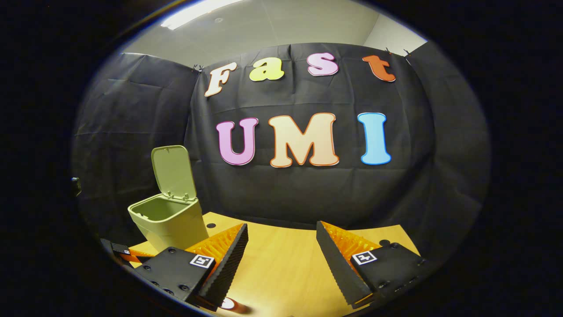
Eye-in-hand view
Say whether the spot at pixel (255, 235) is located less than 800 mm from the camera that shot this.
yes
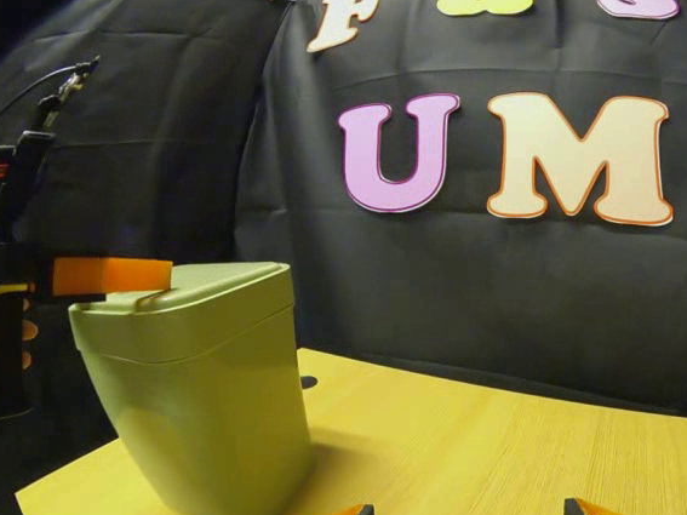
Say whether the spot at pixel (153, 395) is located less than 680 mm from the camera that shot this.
yes
